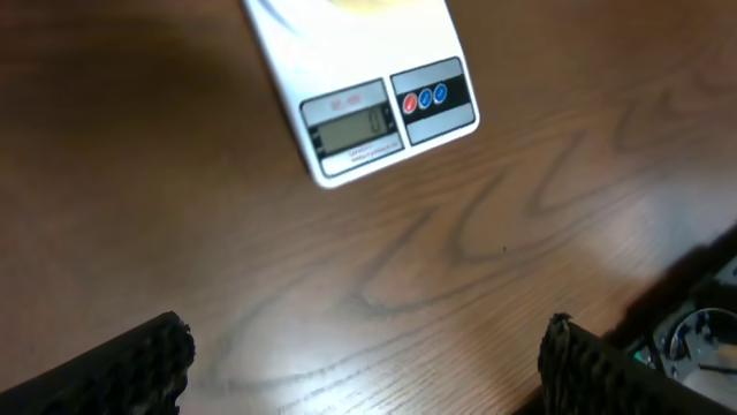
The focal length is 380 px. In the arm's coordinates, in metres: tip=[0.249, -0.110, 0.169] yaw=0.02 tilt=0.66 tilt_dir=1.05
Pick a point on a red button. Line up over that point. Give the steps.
Red button: at (410, 99)
Where the gripper would land: (274, 278)
Error right in the image: about 0.094 m
Error up in the image: about 0.135 m
Image right, in the arm's axes = (cos(yaw), sin(yaw)) = (cos(0.02), sin(0.02)) = (1.000, 0.020)
Image up, in the arm's axes = (-sin(yaw), cos(yaw)) = (-0.020, 1.000)
Move = error right * image right + error up * image up = 0.094 * (1.000, 0.020) + 0.135 * (-0.020, 1.000) = (0.091, 0.137) m
Goal = tip + move = (0.249, -0.110) + (0.091, 0.137) = (0.340, 0.027) m
Distance to move = sqrt(0.091^2 + 0.137^2) = 0.164 m
Lined up before the move (within 0.02 m)? 0.164 >= 0.02, so no
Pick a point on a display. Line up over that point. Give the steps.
Display: at (362, 126)
Where the gripper would land: (274, 278)
Error right in the image: about 0.056 m
Error up in the image: about 0.110 m
Image right, in the arm's axes = (cos(yaw), sin(yaw)) = (cos(0.02), sin(0.02)) = (1.000, 0.020)
Image up, in the arm's axes = (-sin(yaw), cos(yaw)) = (-0.020, 1.000)
Move = error right * image right + error up * image up = 0.056 * (1.000, 0.020) + 0.110 * (-0.020, 1.000) = (0.054, 0.111) m
Goal = tip + move = (0.249, -0.110) + (0.054, 0.111) = (0.303, 0.001) m
Distance to move = sqrt(0.054^2 + 0.111^2) = 0.123 m
Lined up before the move (within 0.02 m)? 0.123 >= 0.02, so no
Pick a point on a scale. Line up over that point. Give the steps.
Scale: at (366, 59)
Where the gripper would land: (274, 278)
Error right in the image: about 0.056 m
Error up in the image: about 0.157 m
Image right, in the arm's axes = (cos(yaw), sin(yaw)) = (cos(0.02), sin(0.02)) = (1.000, 0.020)
Image up, in the arm's axes = (-sin(yaw), cos(yaw)) = (-0.020, 1.000)
Move = error right * image right + error up * image up = 0.056 * (1.000, 0.020) + 0.157 * (-0.020, 1.000) = (0.053, 0.158) m
Goal = tip + move = (0.249, -0.110) + (0.053, 0.158) = (0.302, 0.048) m
Distance to move = sqrt(0.053^2 + 0.158^2) = 0.167 m
Lined up before the move (within 0.02 m)? 0.167 >= 0.02, so no
